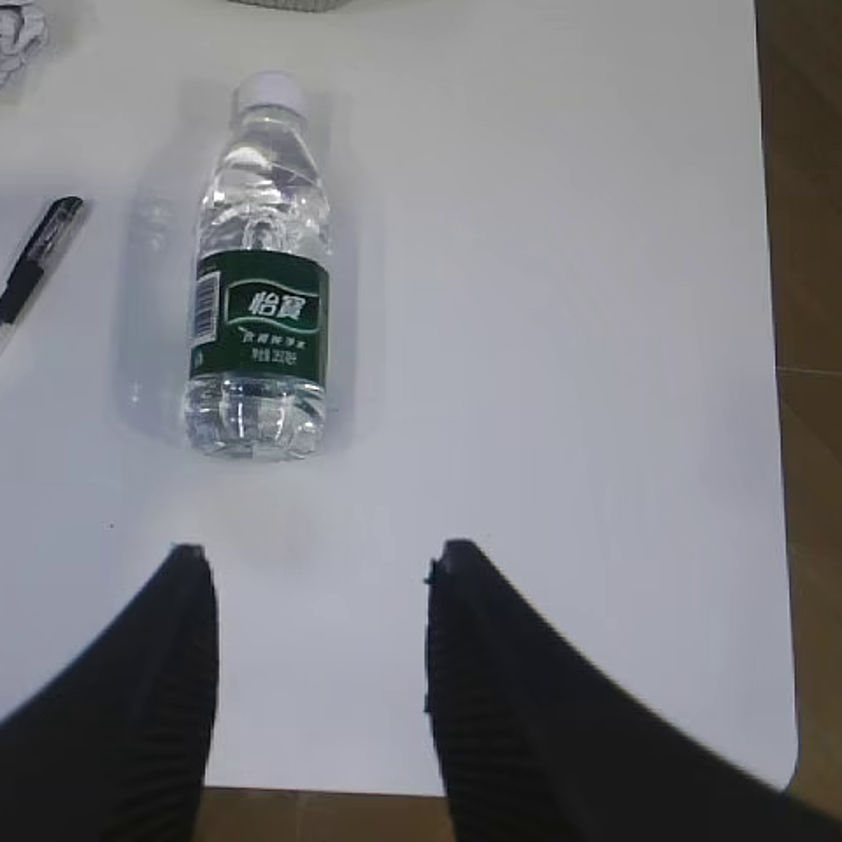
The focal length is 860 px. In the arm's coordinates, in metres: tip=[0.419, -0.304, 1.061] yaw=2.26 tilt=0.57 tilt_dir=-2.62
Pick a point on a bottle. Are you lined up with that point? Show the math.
Bottle: pixel (260, 297)
Where the gripper would land: (243, 523)
Error right in the picture ~ 0.005 m
Error up in the picture ~ 0.094 m
Picture right, in the arm's axes = (cos(yaw), sin(yaw)) = (cos(2.26), sin(2.26)) = (-0.636, 0.772)
Picture up, in the arm's axes = (-sin(yaw), cos(yaw)) = (-0.772, -0.636)
Move = error right * picture right + error up * picture up = 0.005 * (-0.636, 0.772) + 0.094 * (-0.772, -0.636) = (-0.076, -0.056) m
Goal = tip + move = (0.419, -0.304) + (-0.076, -0.056) = (0.343, -0.360) m
Length of the move = sqrt((-0.076)**2 + (-0.056)**2) = 0.094 m
Lined up (within 0.02 m)? 0.094 >= 0.02, so no
